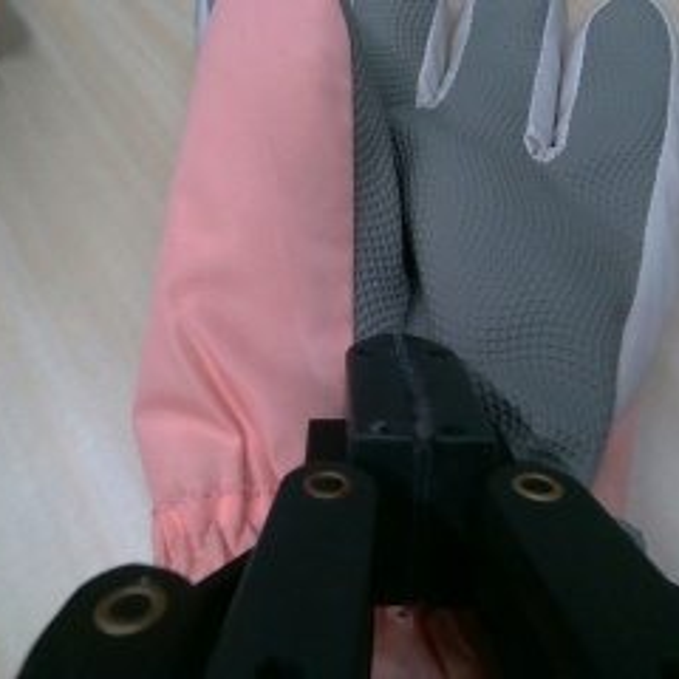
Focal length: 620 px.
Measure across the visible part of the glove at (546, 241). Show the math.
Actual span ~ 6.4 cm
Edge pixels: (357, 241), (674, 241)
Span in the image = 674 - 357 = 317 px
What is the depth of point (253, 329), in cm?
11.5
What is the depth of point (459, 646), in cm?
8.3
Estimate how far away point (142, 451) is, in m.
0.126
